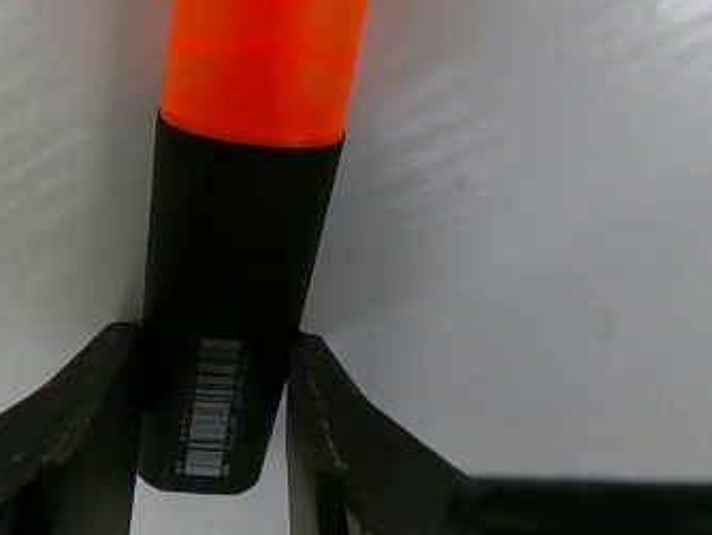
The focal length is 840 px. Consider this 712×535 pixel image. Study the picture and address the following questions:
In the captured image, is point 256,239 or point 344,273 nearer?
point 256,239

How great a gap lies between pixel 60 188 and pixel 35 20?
27 mm

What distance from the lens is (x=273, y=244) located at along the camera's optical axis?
0.410ft

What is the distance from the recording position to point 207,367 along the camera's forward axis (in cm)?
13.5

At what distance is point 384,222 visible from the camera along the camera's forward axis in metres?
0.14

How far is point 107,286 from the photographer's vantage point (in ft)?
0.46

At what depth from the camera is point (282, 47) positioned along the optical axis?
108 mm

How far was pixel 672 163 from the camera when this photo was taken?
0.15 m

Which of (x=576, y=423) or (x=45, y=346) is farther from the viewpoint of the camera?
(x=576, y=423)

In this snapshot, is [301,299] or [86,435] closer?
[86,435]

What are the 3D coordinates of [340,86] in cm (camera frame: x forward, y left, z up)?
(11.7, 0.2, 2.5)

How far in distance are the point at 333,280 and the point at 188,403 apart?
3.3 centimetres

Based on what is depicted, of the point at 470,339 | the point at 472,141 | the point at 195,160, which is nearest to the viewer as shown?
the point at 195,160

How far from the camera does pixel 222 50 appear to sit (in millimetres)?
108

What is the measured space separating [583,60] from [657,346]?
61mm

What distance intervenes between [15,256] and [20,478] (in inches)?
2.62

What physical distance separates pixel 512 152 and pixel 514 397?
5.2 cm

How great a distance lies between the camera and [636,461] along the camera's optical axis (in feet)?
0.60

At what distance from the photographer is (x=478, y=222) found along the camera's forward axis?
5.76 inches

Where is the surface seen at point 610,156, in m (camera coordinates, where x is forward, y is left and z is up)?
(0.144, -0.042, 0.018)

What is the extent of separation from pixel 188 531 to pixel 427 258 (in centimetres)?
7.8

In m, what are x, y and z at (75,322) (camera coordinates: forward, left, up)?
(0.143, 0.049, -0.010)

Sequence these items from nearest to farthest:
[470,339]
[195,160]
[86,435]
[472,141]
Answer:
1. [86,435]
2. [195,160]
3. [472,141]
4. [470,339]
